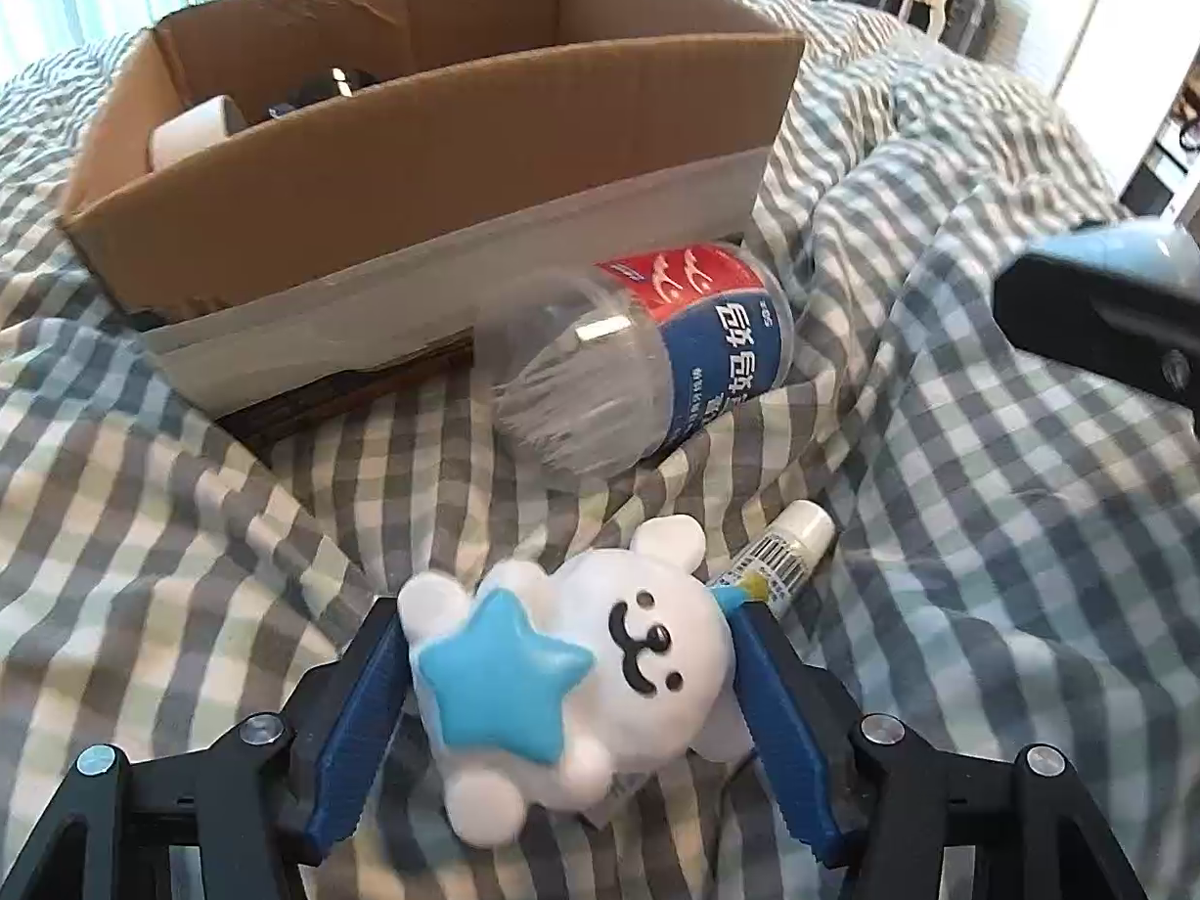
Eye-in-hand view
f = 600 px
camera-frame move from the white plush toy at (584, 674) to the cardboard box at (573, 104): 0.2 centimeters left, 12.5 centimeters up and 3.6 centimeters forward
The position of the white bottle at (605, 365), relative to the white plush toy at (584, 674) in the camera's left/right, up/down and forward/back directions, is 0.7 centimeters right, 6.1 centimeters up and 6.1 centimeters forward.
